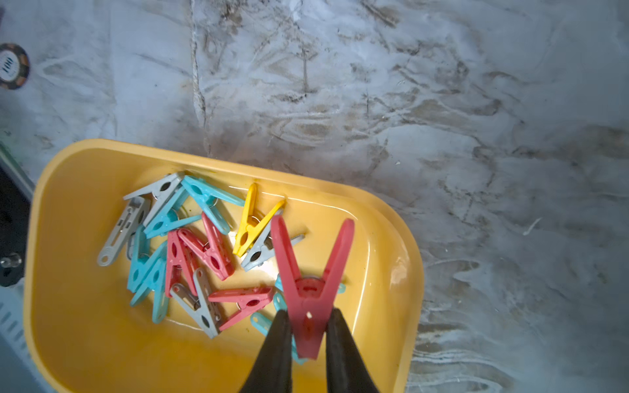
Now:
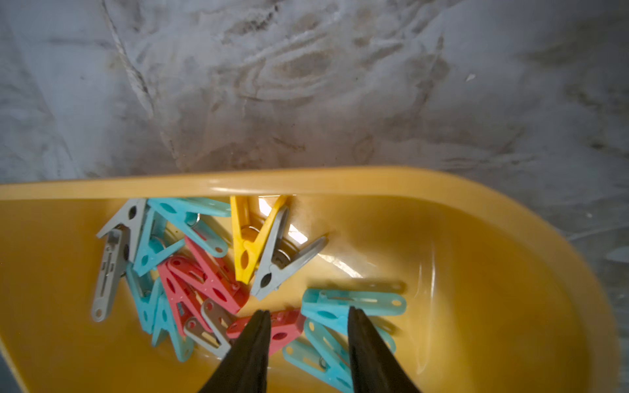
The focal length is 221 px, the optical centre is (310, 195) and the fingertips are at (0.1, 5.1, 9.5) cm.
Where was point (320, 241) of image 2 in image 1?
[298, 237]
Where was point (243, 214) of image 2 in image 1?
[251, 207]
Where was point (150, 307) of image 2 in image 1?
[145, 267]
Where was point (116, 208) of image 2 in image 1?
[151, 180]
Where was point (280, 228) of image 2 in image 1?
[275, 222]
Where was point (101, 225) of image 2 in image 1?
[131, 190]
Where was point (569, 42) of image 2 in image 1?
[441, 160]
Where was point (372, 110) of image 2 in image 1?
[346, 165]
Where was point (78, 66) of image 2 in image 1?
[156, 77]
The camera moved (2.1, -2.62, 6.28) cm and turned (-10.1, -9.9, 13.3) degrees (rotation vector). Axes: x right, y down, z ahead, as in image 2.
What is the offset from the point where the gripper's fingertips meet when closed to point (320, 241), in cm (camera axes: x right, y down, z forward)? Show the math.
Match in image 1: (298, 237)
Lens distortion: small
Without the rotation = (298, 237) rotated by (10.1, 9.9, -13.3) degrees = (341, 195)
Parallax in y = 195 − 241 = -46 px
Pixels from centre = 195 − 195 = 0 px
Depth = (focal length × move down − pixels from centre × move ahead) ÷ parallax = (221 × (-2.62) − 0 × 6.28) ÷ (-46) = (-579.02 − 0) ÷ (-46) = -579.02 ÷ (-46) = 12.6 cm
Right of the camera ≈ 0.6 cm
Down from the camera ≈ 2.4 cm
From the fingertips = (right, down, depth) − fingertips = (0.6, 2.4, 12.6) − (0.1, 5.1, 9.5) = (0.5, -2.7, 3.1) cm
Is that point where the fingertips would close? no
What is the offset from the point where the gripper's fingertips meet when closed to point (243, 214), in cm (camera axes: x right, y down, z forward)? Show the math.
Match in image 1: (251, 207)
Lens distortion: small
Without the rotation = (251, 207) rotated by (10.1, 9.9, -13.3) degrees = (290, 177)
Parallax in x = 290 − 243 = 47 px
Pixels from centre = 290 − 310 = -20 px
Depth = (focal length × move right − pixels from centre × move ahead) ÷ parallax = (221 × 2.1 − (-20) × 6.28) ÷ 47 = (464.1 − (-125.6)) ÷ 47 = 589.7 ÷ 47 = 12.5 cm
Right of the camera = (x − centre x) × depth ÷ focal length = (243 − 310) × 12.5 ÷ 221 = -3.8 cm
Down from the camera = (y − centre y) × depth ÷ focal length = (214 − 195) × 12.5 ÷ 221 = 1.1 cm
From the fingertips = (right, down, depth) − fingertips = (-3.8, 1.1, 12.5) − (0.1, 5.1, 9.5) = (-3.9, -4.0, 3.0) cm
Is that point where the fingertips would close? no
